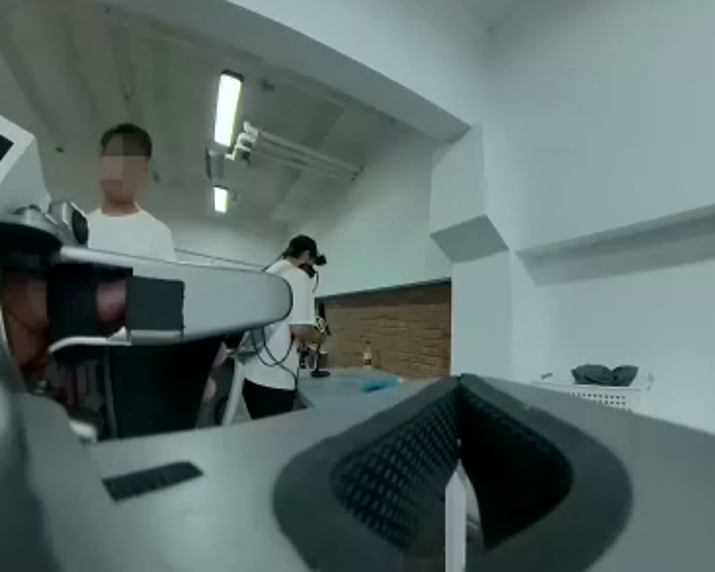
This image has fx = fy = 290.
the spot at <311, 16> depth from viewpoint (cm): 91.0
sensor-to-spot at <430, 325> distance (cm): 192.2
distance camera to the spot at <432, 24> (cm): 117.1
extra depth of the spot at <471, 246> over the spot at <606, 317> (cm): 43.4
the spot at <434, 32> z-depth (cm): 117.3
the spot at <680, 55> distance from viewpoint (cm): 41.4
